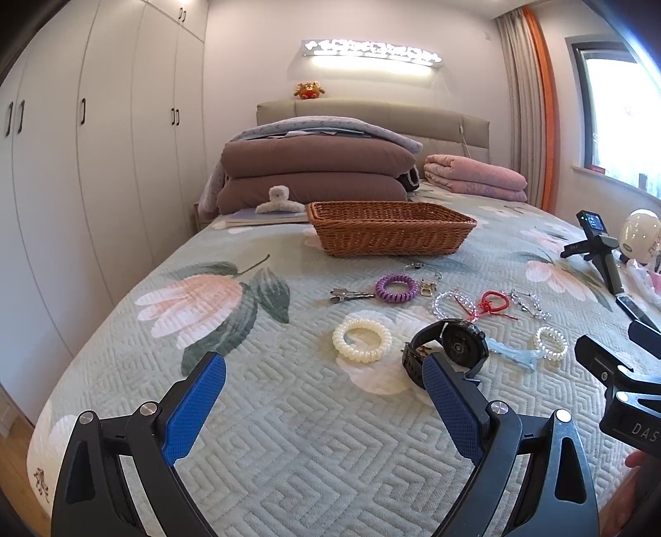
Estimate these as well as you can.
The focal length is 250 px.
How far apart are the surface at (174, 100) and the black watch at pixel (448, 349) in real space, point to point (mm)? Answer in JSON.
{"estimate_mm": 1972}
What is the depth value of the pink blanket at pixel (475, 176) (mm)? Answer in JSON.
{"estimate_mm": 1203}
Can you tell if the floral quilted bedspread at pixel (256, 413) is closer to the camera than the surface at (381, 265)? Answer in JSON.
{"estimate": true}
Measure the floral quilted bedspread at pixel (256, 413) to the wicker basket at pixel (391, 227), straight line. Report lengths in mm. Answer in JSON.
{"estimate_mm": 295}
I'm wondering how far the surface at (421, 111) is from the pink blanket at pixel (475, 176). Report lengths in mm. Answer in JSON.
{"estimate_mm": 771}
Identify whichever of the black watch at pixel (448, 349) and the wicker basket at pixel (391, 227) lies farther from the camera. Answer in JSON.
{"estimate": "wicker basket"}
